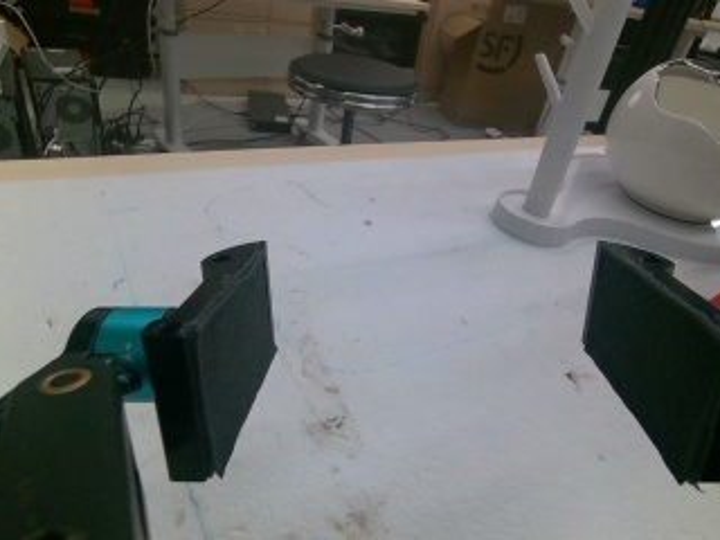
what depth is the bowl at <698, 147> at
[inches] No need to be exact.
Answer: 13
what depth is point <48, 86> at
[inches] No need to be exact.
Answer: 54
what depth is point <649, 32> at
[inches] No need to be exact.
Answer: 63
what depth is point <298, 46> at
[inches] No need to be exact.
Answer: 85
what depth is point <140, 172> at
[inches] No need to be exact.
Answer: 13
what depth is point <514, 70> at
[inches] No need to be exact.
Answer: 104
